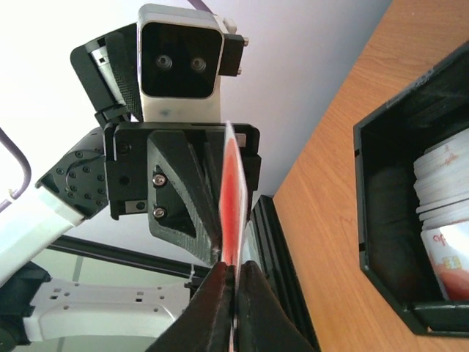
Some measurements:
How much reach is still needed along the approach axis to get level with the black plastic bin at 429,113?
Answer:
roughly 17 cm
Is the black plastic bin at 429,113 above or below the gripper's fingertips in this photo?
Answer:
above
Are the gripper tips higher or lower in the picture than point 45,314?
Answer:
higher
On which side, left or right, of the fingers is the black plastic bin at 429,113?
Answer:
right
